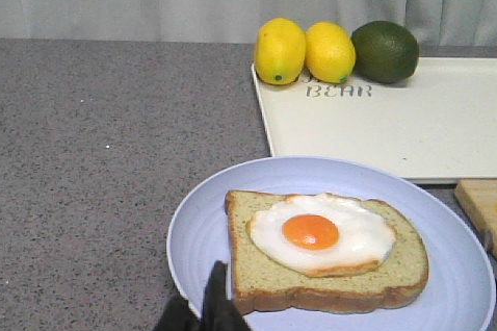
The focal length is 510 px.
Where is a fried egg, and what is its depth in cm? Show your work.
Position in the image: (322, 234)
Endpoints: (251, 237), (394, 231)
Span in pixels = √((394 − 251)² + (237 − 231)²) = 143 px
True span ≈ 10.4 cm
Distance = focal length × true span / span in pixels = 510 × 10.4 / 143 = 37.1 cm
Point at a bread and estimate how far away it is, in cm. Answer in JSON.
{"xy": [264, 286], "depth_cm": 34.2}
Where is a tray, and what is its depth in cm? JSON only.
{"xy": [440, 127], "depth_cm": 55.2}
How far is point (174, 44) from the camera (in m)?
0.719
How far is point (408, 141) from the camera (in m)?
0.530
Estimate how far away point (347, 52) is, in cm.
59.7
